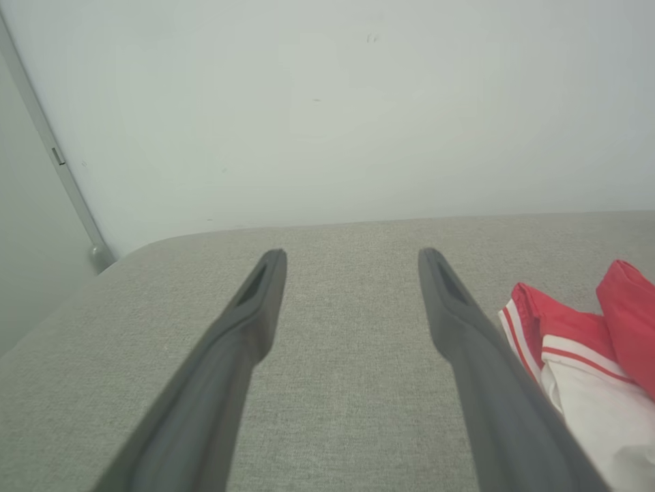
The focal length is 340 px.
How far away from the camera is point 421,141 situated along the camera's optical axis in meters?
0.611

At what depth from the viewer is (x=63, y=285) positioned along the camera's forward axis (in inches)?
29.33

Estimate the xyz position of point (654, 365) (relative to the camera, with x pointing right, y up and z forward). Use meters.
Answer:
(0.187, -0.069, 0.167)

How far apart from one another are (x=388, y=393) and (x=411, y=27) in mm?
557

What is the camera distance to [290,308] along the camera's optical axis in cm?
32.9

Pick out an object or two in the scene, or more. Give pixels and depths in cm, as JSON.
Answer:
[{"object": "grey vertical strip", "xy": [46, 137], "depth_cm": 70.1}]

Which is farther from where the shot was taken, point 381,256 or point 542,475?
point 381,256

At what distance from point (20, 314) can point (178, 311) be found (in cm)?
51.5

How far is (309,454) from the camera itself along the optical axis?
21.1 centimetres

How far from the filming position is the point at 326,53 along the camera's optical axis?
0.566 metres

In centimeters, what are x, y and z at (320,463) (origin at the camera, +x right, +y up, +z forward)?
(-0.4, -13.2, 20.5)

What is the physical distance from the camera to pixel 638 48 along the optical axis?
47.7 cm

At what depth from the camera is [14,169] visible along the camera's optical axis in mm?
643

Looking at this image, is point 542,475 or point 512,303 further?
point 512,303

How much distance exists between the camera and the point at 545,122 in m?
0.558

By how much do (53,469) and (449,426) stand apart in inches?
10.33

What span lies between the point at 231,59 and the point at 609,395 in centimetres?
68.3

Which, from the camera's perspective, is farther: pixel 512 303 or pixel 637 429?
pixel 512 303
